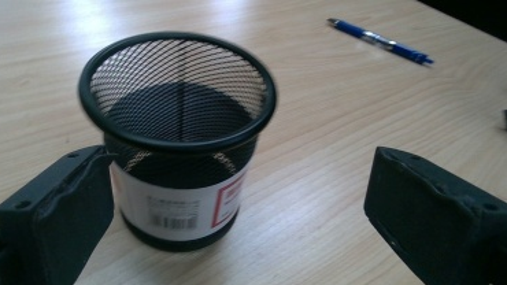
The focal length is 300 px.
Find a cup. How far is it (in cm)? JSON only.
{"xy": [185, 77], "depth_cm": 16.8}
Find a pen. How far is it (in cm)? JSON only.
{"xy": [373, 37], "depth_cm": 39.8}
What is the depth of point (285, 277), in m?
0.186
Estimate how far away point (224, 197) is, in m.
0.151
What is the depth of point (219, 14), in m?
0.409
